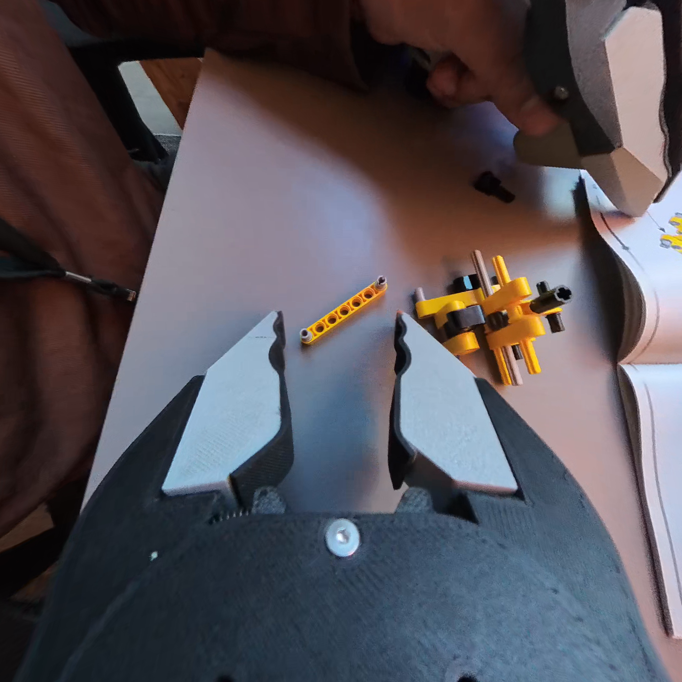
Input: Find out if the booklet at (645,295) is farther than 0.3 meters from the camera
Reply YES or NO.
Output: NO
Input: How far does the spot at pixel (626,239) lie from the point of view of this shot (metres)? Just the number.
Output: 0.15
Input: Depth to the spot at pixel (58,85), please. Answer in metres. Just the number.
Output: 0.17
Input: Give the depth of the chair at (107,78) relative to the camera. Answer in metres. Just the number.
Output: 0.31
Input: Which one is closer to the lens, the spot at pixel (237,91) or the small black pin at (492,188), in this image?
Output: small black pin at (492,188)
